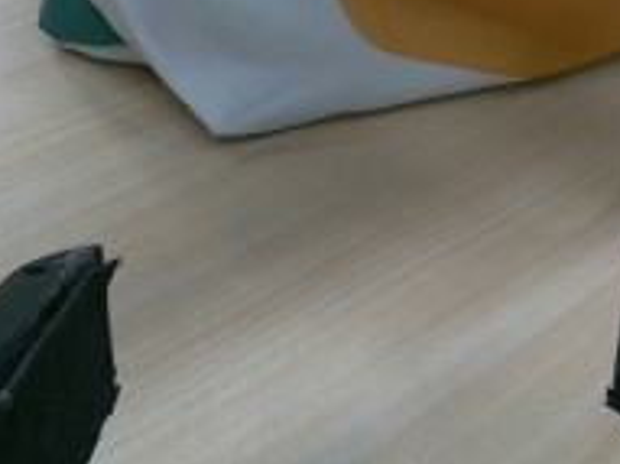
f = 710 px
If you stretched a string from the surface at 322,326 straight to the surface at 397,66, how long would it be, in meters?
0.074
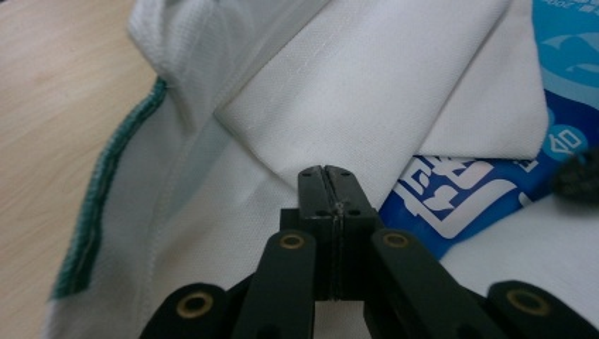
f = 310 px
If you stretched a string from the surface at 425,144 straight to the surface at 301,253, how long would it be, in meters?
0.089
